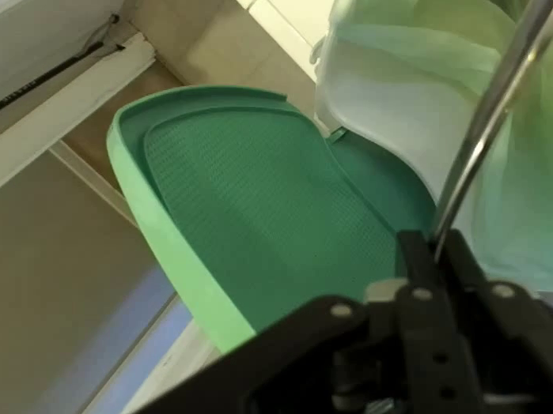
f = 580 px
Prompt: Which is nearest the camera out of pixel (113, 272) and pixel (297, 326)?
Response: pixel (297, 326)

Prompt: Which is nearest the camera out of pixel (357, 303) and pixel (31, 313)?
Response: pixel (357, 303)

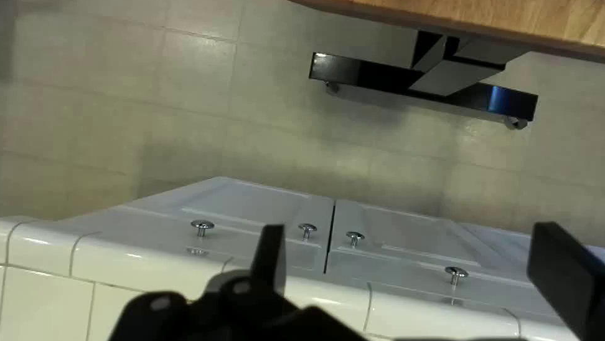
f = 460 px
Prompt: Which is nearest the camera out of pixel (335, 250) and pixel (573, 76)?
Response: pixel (335, 250)

